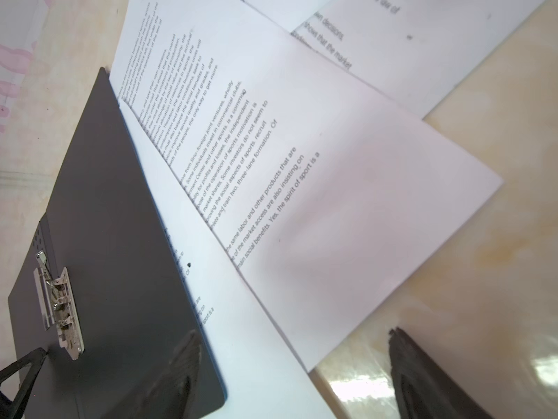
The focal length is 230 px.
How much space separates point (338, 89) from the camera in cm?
10.8

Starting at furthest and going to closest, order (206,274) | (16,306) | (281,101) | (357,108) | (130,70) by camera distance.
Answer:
(16,306)
(130,70)
(206,274)
(281,101)
(357,108)

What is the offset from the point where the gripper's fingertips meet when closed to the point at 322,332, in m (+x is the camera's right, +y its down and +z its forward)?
(0.016, 0.005, 0.017)

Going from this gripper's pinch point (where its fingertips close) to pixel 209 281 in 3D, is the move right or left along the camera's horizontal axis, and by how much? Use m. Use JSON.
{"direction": "left", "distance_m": 0.050}

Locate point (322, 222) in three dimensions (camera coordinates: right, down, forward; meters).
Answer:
(0.021, 0.006, 0.112)

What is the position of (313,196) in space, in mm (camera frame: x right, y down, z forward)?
(17, -6, 115)

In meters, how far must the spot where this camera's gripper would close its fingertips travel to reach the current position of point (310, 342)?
0.026

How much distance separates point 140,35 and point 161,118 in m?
0.081

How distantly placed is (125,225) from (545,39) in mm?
278

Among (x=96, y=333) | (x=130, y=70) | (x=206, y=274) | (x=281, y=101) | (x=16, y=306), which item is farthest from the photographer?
(x=16, y=306)

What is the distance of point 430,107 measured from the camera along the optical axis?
0.285 ft

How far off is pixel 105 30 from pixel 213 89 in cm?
19.3

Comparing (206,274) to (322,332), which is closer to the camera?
(322,332)

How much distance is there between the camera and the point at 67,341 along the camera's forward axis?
29.0 cm

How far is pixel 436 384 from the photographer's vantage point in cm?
6.3

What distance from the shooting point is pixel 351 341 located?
0.104 meters

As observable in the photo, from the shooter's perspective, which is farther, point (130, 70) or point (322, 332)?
point (130, 70)

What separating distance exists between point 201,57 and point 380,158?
14.0 cm

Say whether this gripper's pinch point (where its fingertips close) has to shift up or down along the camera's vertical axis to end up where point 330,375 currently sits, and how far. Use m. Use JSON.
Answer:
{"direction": "down", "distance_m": 0.022}

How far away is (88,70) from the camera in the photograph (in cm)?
28.0

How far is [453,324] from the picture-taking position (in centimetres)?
8.2

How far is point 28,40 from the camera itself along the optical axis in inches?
16.86

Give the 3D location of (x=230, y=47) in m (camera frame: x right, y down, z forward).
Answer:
(-0.030, -0.095, 0.149)

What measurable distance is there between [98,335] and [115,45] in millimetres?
271

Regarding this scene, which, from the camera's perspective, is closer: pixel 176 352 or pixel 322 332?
pixel 176 352

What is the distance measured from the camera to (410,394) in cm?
7.7

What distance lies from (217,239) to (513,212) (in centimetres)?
14.3
